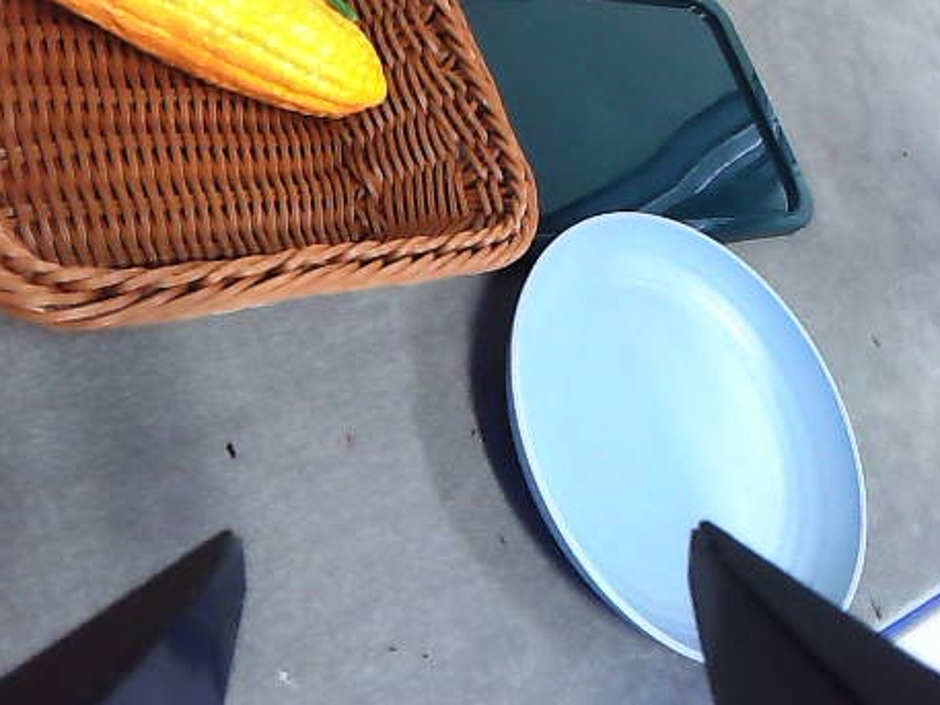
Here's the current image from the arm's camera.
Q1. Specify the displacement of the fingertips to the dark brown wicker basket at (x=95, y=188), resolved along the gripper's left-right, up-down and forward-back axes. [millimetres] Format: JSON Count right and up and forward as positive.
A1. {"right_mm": -123, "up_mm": 7, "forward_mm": 196}

